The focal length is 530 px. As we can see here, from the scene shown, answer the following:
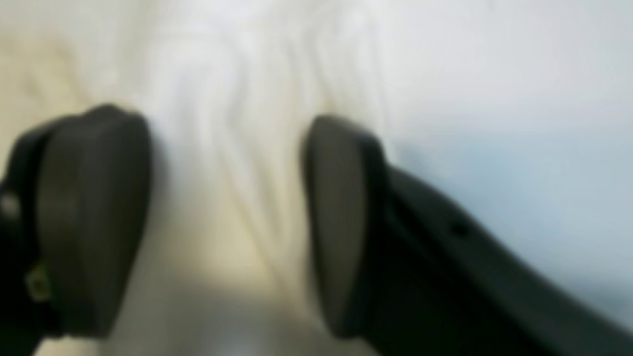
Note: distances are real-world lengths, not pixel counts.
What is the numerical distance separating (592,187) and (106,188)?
0.088m

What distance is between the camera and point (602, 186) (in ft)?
0.347

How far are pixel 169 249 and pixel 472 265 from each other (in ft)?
0.231

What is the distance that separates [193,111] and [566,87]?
0.247ft

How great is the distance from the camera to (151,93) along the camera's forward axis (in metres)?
0.122

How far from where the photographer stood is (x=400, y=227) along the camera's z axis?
8.6 centimetres

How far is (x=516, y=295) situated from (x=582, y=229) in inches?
1.72

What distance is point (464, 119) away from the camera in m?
0.111

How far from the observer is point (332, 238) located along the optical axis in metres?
0.096

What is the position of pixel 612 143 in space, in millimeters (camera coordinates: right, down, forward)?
(52, -6, 106)

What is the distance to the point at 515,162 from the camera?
109 mm

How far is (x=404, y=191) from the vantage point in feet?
0.295

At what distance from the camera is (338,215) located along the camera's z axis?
9.5cm

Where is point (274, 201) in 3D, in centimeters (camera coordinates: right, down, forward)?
(-1.0, 0.5, 11.8)

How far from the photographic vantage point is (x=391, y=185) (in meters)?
0.090

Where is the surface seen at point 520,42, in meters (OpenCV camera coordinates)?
(0.038, -0.026, 0.110)
